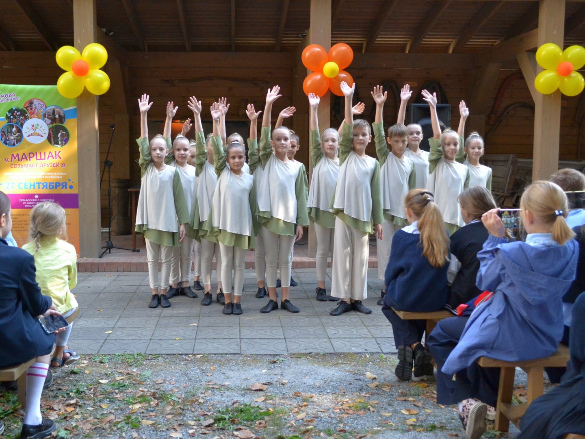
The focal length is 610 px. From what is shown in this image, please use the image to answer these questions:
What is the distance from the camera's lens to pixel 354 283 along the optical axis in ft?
18.7

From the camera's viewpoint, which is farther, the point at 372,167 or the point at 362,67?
the point at 362,67

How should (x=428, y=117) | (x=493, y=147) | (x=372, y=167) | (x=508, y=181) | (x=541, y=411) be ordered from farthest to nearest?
(x=493, y=147) → (x=508, y=181) → (x=428, y=117) → (x=372, y=167) → (x=541, y=411)

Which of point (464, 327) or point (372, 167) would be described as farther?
point (372, 167)

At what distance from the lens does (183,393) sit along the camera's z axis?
3.81m

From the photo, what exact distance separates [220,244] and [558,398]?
3.71 metres

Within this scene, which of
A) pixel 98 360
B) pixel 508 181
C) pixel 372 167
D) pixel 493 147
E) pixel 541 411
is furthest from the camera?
pixel 493 147

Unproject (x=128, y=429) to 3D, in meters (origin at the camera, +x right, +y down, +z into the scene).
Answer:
(-0.88, 1.13, 3.33)

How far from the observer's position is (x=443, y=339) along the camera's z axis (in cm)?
341

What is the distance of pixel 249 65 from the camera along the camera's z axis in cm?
1144

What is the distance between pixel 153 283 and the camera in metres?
6.04

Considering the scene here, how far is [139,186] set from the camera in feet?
36.5

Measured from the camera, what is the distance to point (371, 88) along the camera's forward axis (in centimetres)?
1196

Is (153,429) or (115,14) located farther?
(115,14)

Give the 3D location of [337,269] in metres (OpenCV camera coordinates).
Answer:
(0.42, 0.47, 5.72)

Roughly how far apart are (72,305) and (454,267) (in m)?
2.47

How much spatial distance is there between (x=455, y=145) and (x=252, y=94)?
6697 mm

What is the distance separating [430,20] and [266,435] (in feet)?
27.1

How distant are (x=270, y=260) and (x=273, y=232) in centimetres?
27

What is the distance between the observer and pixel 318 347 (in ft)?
15.4

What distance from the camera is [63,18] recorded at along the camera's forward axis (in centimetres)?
1007

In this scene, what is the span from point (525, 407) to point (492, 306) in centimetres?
53

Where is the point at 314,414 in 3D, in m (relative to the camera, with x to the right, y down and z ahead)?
(0.13, 1.11, 3.49)
